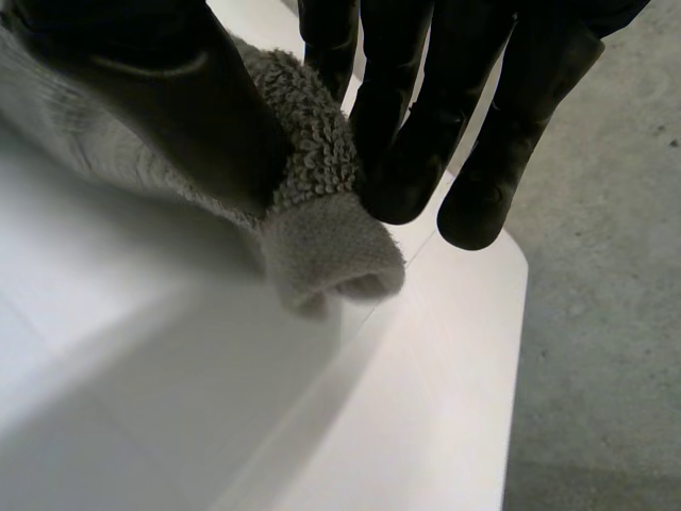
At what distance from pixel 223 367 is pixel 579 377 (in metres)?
0.620

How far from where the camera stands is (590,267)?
0.567 metres

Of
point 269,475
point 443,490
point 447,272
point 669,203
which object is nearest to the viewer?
point 269,475

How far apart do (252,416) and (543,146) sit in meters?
0.518

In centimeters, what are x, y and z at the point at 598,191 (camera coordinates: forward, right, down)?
(53.2, 33.5, -7.8)

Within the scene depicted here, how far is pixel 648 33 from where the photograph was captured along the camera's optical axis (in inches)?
18.10

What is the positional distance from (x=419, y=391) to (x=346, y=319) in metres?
0.065

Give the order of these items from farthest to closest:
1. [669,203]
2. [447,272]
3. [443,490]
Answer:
[669,203] → [447,272] → [443,490]

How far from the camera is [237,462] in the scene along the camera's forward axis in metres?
0.162

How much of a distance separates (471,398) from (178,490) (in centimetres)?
21.4

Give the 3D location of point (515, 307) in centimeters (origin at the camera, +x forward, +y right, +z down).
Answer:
(44.9, 19.2, 5.9)

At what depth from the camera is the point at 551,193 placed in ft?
1.824

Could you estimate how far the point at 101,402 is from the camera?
144mm

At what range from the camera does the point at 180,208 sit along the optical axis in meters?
0.221

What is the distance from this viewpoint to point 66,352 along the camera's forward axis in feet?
0.480

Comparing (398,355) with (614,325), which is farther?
(614,325)

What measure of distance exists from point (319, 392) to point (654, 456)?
0.667 metres

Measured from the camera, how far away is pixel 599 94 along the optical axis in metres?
0.496

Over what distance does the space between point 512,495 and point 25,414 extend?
2.771 feet

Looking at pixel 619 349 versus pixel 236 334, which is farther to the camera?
pixel 619 349

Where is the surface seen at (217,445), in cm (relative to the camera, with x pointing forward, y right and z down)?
(16.1, -4.6, 7.5)

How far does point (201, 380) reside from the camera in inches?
6.77
